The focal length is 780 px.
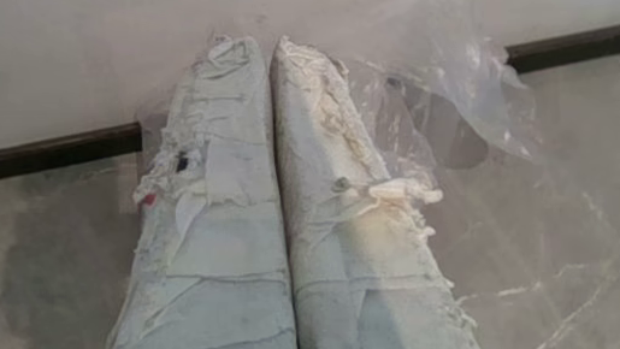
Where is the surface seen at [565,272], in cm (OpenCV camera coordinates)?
(23.8, 9.1, 79.2)

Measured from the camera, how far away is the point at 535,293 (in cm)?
77.9

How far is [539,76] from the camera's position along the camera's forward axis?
889 millimetres

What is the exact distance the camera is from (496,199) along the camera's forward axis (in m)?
0.82

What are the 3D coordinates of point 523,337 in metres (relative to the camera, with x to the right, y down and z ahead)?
(0.190, 0.147, 0.761)

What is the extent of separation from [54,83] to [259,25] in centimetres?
18.8

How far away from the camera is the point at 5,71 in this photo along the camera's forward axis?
2.055 ft

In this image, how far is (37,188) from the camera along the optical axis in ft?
2.51

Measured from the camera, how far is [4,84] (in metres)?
0.65

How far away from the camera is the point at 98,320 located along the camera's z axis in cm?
72.0

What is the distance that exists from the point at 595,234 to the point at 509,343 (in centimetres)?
14.6

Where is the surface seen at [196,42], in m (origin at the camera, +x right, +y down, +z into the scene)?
(-0.100, -0.115, 0.674)

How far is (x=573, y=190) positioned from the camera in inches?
32.70

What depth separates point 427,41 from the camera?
24.18 inches
